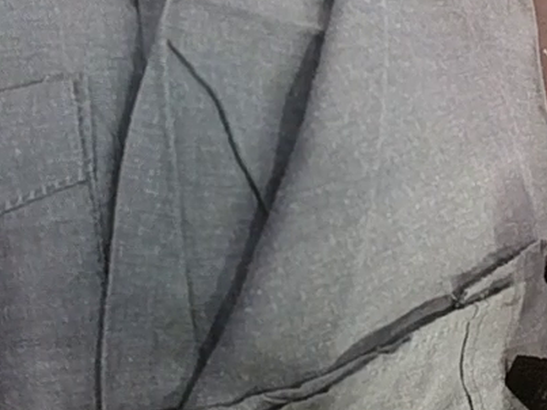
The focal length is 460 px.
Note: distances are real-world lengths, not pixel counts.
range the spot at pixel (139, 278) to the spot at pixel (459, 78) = 13.0 cm
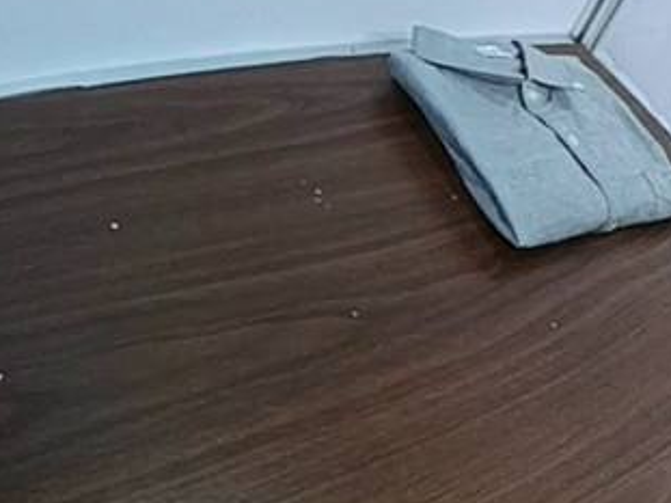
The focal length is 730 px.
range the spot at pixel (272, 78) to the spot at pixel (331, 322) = 23.2 cm
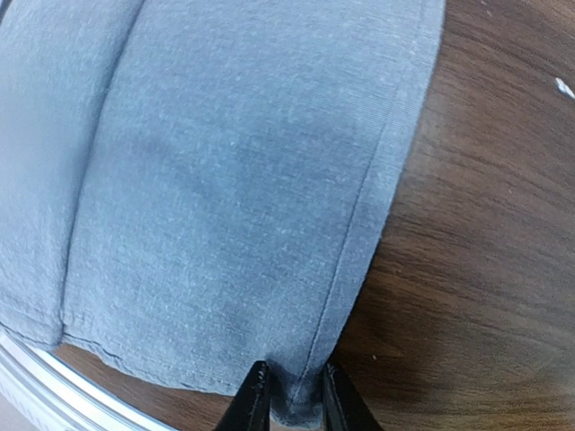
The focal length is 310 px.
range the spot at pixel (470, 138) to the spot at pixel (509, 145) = 1.3 cm
